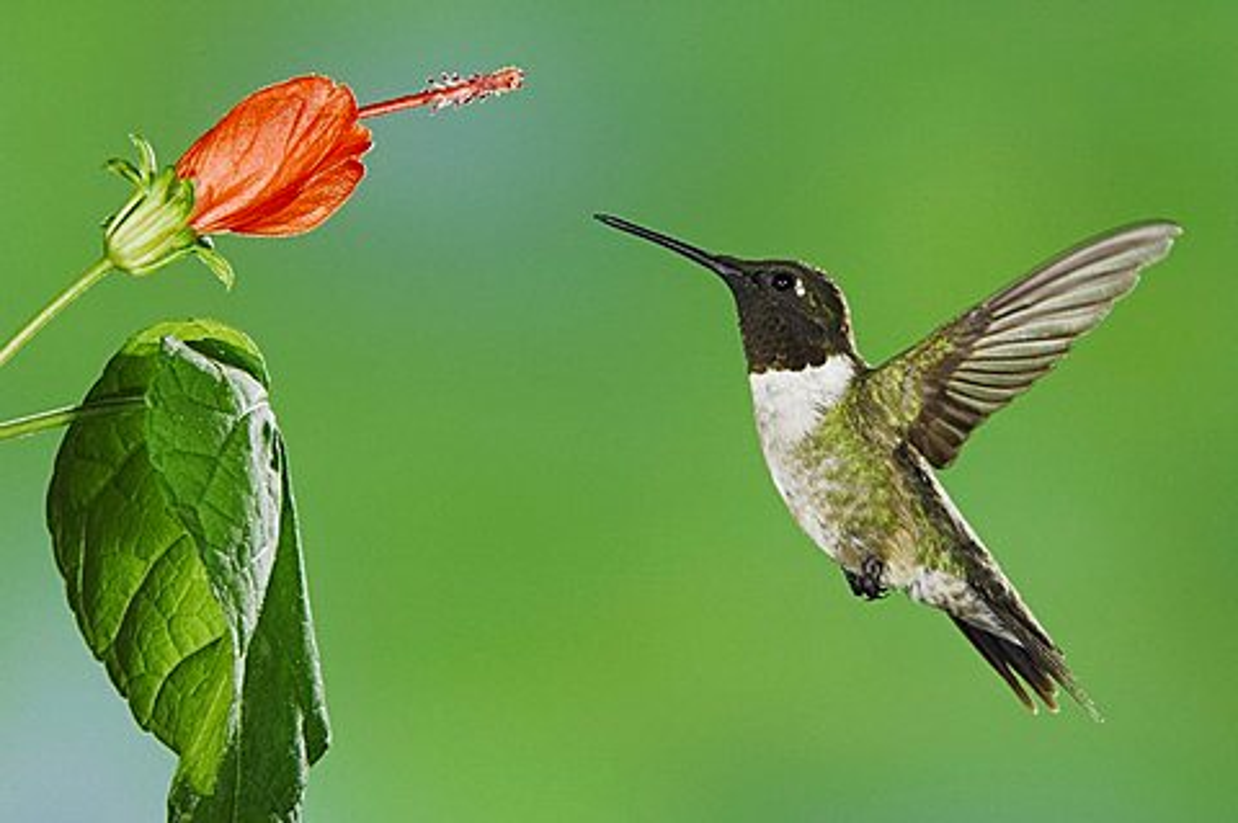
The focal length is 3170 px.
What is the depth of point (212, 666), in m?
0.34
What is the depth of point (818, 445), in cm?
43.9
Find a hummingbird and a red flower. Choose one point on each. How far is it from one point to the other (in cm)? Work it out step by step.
Hummingbird: pixel (916, 426), depth ≈ 44.5 cm
Red flower: pixel (264, 168), depth ≈ 33.4 cm
Difference across the image ≈ 8.4 cm
Depth difference = 44.5 − 33.4 = 11.1 cm
Straight-line distance = √(difference across the image² + depth difference²) = √(8.4² + 11.1²) = 13.9 cm
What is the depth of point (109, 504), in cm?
34.9
